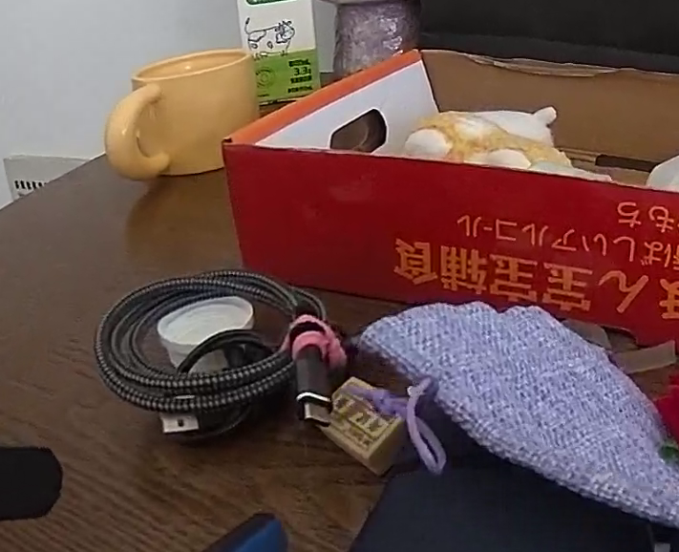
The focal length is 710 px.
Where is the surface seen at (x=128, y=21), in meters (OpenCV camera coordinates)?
(-0.325, -0.378, 0.983)

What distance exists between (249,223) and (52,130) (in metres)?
1.00

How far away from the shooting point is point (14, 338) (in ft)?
1.11

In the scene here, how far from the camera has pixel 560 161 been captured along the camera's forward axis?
13.11 inches

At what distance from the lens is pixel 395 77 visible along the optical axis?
45.9 centimetres

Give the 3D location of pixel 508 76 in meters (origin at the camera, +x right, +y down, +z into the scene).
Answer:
(0.112, -0.139, 0.468)

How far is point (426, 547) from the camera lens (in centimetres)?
13.9

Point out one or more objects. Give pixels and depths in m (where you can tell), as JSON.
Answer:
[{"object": "box", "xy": [604, 261], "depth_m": 0.257}, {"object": "toy", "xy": [481, 134], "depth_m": 0.356}, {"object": "pouch", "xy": [558, 420]}]

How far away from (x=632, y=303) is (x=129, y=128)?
0.35 metres

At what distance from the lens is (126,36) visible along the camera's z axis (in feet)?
3.27

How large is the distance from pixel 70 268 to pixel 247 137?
5.71 inches

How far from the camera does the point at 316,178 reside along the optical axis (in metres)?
0.31

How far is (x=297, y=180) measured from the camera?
0.31 metres

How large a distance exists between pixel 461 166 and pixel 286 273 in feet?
0.36

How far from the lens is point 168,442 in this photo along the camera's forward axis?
0.25 metres

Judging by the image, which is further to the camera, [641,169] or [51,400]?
[641,169]

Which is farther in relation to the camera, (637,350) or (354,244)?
(354,244)

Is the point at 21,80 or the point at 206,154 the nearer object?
the point at 206,154
